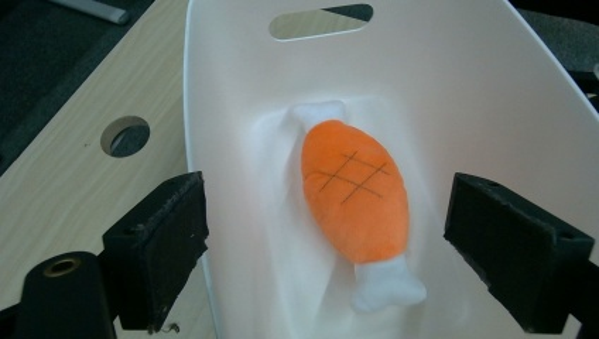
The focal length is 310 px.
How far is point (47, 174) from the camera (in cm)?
29.0
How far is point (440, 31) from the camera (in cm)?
23.2
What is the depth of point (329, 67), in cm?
28.5
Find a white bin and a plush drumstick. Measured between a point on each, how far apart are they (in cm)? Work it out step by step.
White bin: pixel (452, 85), depth ≈ 23.9 cm
Plush drumstick: pixel (355, 189), depth ≈ 23.5 cm
Offset across the image ≈ 11.2 cm
Depth offset = 23.9 - 23.5 = 0.4 cm
Distance = √(offset across the image² + depth offset²) = √(11.2² + 0.4²) = 11.2 cm
